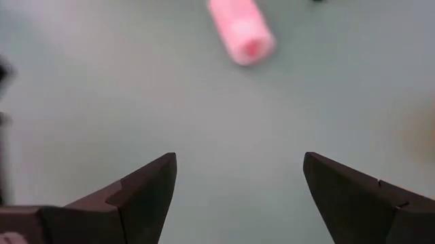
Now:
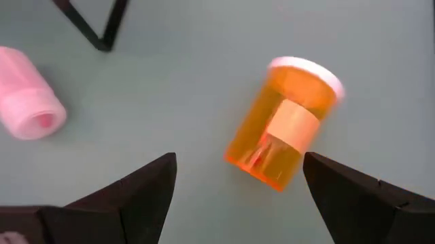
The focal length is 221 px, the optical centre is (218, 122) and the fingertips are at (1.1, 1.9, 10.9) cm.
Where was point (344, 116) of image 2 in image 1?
out of view
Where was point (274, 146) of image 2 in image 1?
out of view
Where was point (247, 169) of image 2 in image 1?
out of view
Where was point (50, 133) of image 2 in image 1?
[258, 61]
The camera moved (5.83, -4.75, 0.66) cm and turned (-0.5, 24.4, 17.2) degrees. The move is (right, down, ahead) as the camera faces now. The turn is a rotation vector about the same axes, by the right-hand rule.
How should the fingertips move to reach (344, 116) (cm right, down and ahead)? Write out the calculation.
Same point in image 1: out of view, so can't triangulate
Depth ~ 15.4 cm
Right of the camera = (x - centre x) * depth / focal length = (344 - 218) * 15.4 / 221 = 8.8 cm
Down from the camera = (y - centre y) * depth / focal length = (116 - 122) * 15.4 / 221 = -0.4 cm
From the fingertips = (right, down, depth) - fingertips = (8.8, -0.4, 15.4) - (1.1, 1.9, 10.9) = (7.7, -2.3, 4.5) cm
Would closing now pinch that exact spot? no
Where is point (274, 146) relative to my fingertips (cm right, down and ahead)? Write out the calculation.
Same point in image 1: out of view, so can't triangulate
Depth ~ 11.3 cm
Right of the camera = (x - centre x) * depth / focal length = (274 - 218) * 11.3 / 221 = 2.9 cm
Down from the camera = (y - centre y) * depth / focal length = (146 - 122) * 11.3 / 221 = 1.2 cm
From the fingertips = (right, down, depth) - fingertips = (2.9, 1.2, 11.3) - (1.1, 1.9, 10.9) = (1.8, -0.7, 0.4) cm
Would closing now pinch that exact spot? maybe
